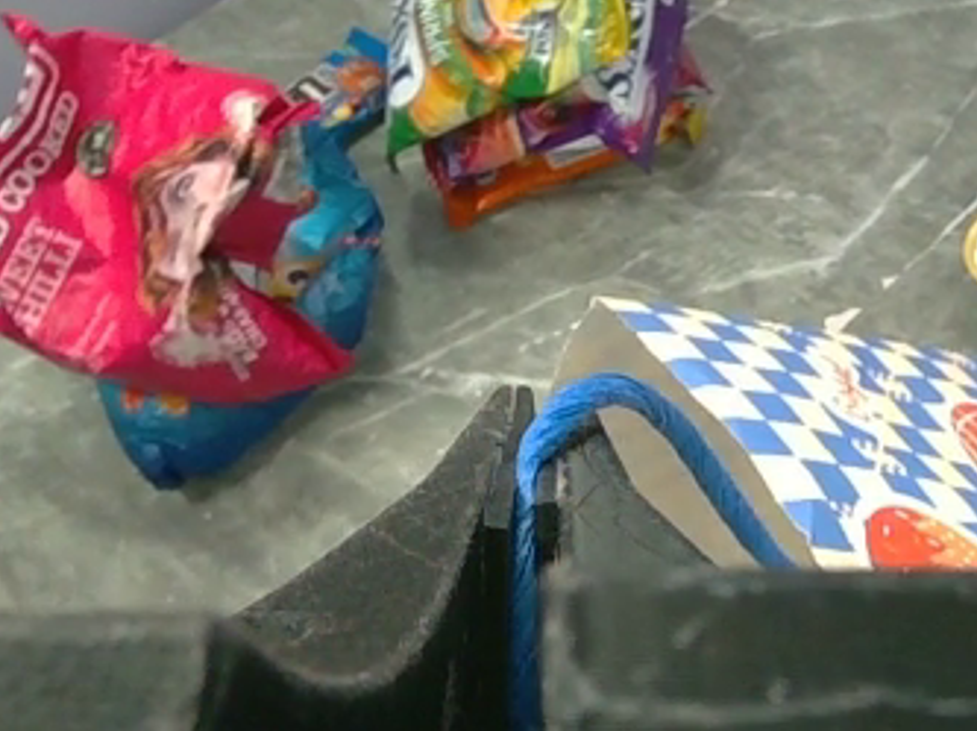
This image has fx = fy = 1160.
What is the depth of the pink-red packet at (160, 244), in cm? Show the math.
Real span ≈ 15.2 cm
Opposite edges: (120, 383), (213, 67)
Span in pixels = sqrt((213 - 120)^2 + (383 - 67)^2) = 329 px
Distance from the camera = focal length * real span / span in pixels = 1160 * 15.2 / 329 = 53.6 cm
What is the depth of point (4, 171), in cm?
53.2
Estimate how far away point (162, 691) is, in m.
0.03
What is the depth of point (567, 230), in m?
0.65
